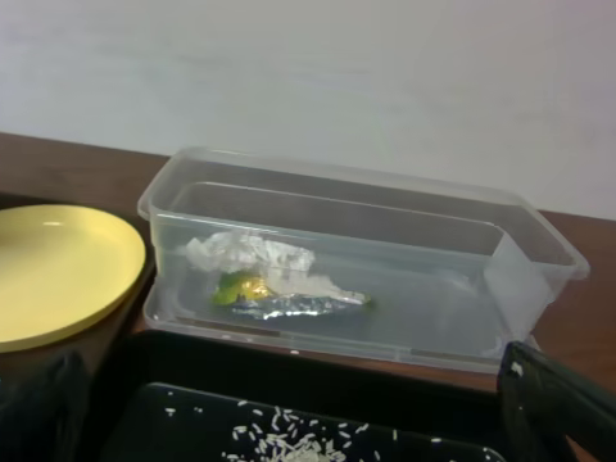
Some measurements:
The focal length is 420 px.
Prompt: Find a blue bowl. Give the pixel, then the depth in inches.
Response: Blue bowl not found

Prompt: Find any tub. Give the pixel, then the depth in inches.
Response: (520, 258), 14.3 inches

Prompt: The plate at pixel (13, 275) is how far from point (607, 374)? Measure in inches. Digits only.
Response: 19.8

